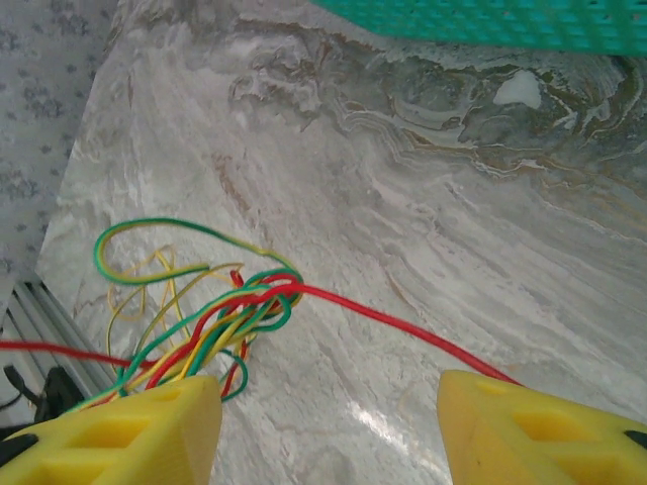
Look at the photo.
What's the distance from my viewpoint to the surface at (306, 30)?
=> It's 279 mm away.
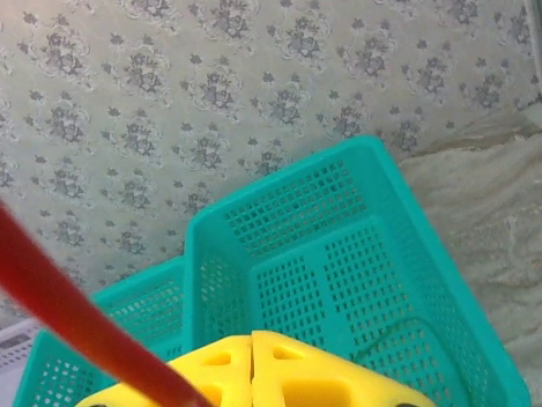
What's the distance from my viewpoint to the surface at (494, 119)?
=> It's 599 mm away.
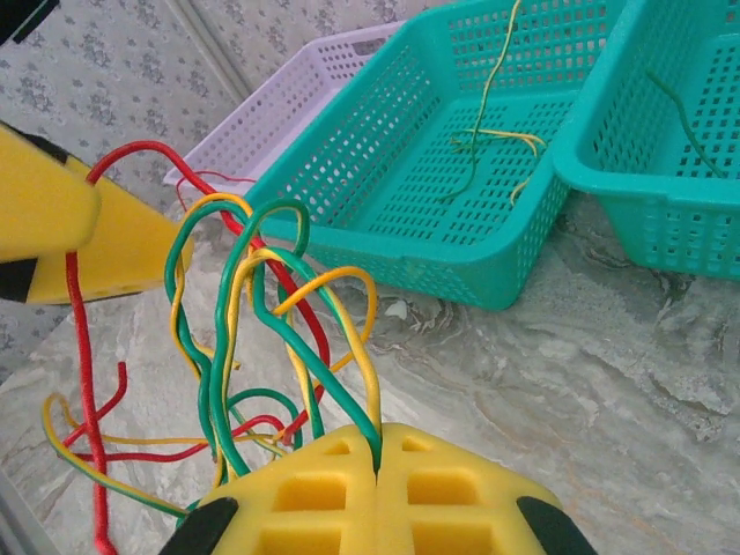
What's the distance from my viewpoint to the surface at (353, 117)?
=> It's 466 mm away.
